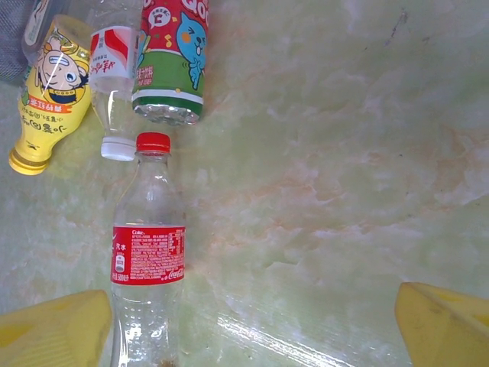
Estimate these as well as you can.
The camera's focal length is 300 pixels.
Which side edge, left or right, would the white cap at <116, 148> leave the frame through if it took the longest horizontal path out?
Answer: Right.
Suppose the photo fades out column by column, beginning on the left. Is the white cap at <116, 148> gone before the middle of the picture?
Answer: Yes.
